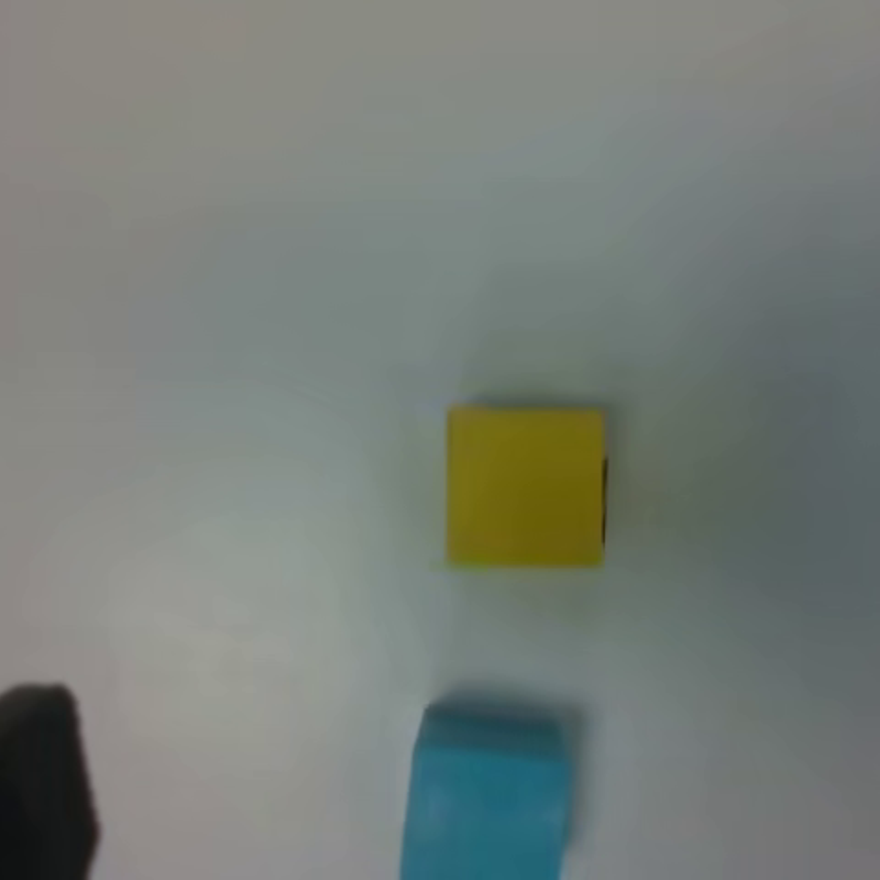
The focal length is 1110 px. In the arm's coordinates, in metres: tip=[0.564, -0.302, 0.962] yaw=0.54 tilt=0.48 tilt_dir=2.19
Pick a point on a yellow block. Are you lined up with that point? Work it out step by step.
Yellow block: at (527, 494)
Going straight down, the gripper lands at: (503, 606)
Offset right in the picture ~ 0.005 m
Offset up in the picture ~ 0.030 m
Picture right, in the arm's axes = (cos(yaw), sin(yaw)) = (cos(0.54), sin(0.54)) = (0.858, 0.514)
Picture up, in the arm's axes = (-sin(yaw), cos(yaw)) = (-0.514, 0.858)
Move = offset right * picture right + offset up * picture up = 0.005 * (0.858, 0.514) + 0.030 * (-0.514, 0.858) = (-0.011, 0.028) m
Target = tip + move = (0.564, -0.302) + (-0.011, 0.028) = (0.553, -0.274) m
Distance to move = sqrt((-0.011)**2 + 0.028**2) = 0.030 m
Lined up (within 0.02 m)? 0.030 >= 0.02, so no
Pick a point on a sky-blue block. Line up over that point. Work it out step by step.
Sky-blue block: at (490, 774)
Going straight down, the gripper lands at: (503, 606)
Offset right in the picture ~ -0.004 m
Offset up in the picture ~ -0.040 m
Picture right, in the arm's axes = (cos(yaw), sin(yaw)) = (cos(0.54), sin(0.54)) = (0.858, 0.514)
Picture up, in the arm's axes = (-sin(yaw), cos(yaw)) = (-0.514, 0.858)
Move = offset right * picture right + offset up * picture up = -0.004 * (0.858, 0.514) + (-0.040) * (-0.514, 0.858) = (0.017, -0.036) m
Target = tip + move = (0.564, -0.302) + (0.017, -0.036) = (0.581, -0.338) m
Distance to move = sqrt(0.017**2 + (-0.036)**2) = 0.040 m
Lined up to begin with (within 0.02 m)? 0.040 >= 0.02, so no
